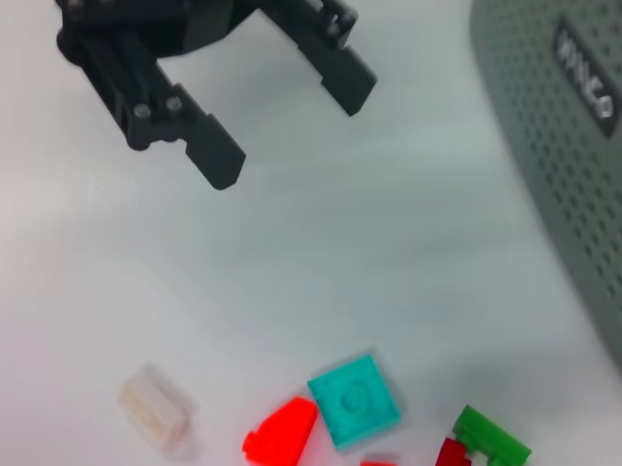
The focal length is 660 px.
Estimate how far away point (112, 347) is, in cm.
30.8
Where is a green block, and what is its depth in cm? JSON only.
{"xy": [474, 429], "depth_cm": 27.7}
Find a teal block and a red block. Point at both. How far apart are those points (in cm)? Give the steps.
Teal block: at (353, 399), depth ≈ 28.6 cm
Red block: at (274, 448), depth ≈ 27.0 cm
Difference across the image ≈ 3.6 cm
Depth difference = 28.6 − 27.0 = 1.6 cm
Total distance = √(difference across the image² + depth difference²) = √(3.6² + 1.6²) = 3.9 cm
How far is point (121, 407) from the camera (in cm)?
29.2
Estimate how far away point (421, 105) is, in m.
0.387
